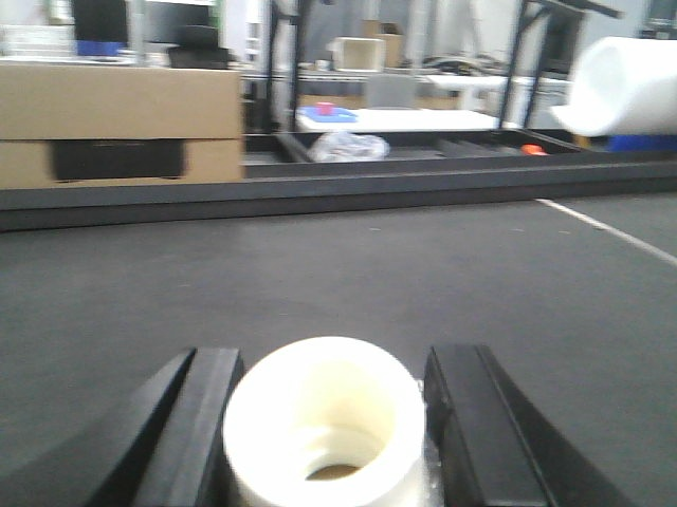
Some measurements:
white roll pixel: (629, 86)
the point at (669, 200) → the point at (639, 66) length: 410 millimetres.
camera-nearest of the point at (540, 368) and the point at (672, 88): The point at (540, 368).
